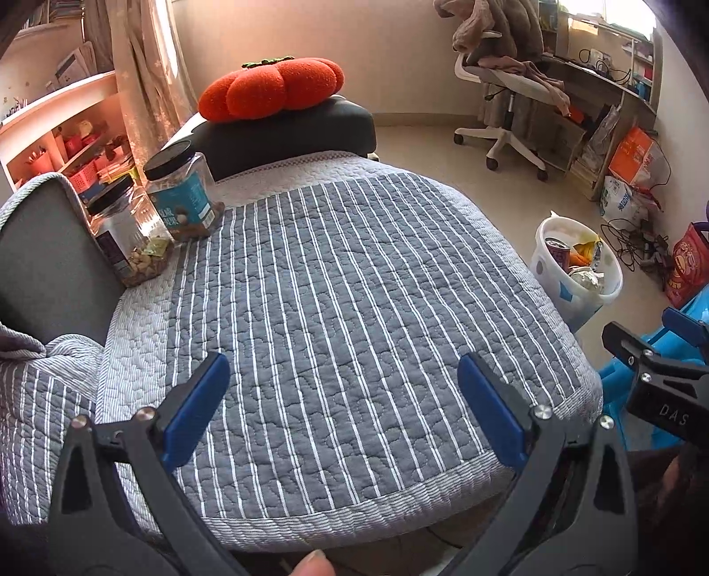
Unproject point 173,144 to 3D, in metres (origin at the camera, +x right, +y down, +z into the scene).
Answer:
(-0.290, -0.230, 0.361)

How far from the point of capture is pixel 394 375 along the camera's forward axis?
26.4cm

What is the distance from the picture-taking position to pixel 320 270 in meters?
0.369

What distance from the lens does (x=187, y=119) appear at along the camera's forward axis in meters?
1.002

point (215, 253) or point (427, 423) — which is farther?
point (215, 253)

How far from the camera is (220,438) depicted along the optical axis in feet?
0.729

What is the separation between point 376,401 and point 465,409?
0.091 m

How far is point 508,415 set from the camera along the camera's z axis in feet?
0.220

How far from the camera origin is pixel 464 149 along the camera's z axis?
1.264 meters

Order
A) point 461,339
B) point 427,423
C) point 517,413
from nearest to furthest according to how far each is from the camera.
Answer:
point 517,413 < point 427,423 < point 461,339

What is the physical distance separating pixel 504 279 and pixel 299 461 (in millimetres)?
341

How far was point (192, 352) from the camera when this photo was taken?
0.289 meters

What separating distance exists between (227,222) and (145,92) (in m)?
1.138

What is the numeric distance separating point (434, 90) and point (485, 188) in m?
0.922

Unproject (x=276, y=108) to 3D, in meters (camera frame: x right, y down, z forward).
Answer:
(-0.139, -0.360, 0.484)

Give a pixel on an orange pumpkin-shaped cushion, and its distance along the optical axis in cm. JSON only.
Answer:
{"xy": [273, 87], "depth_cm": 43.2}

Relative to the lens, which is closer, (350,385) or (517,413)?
(517,413)

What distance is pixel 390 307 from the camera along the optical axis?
1.052 feet
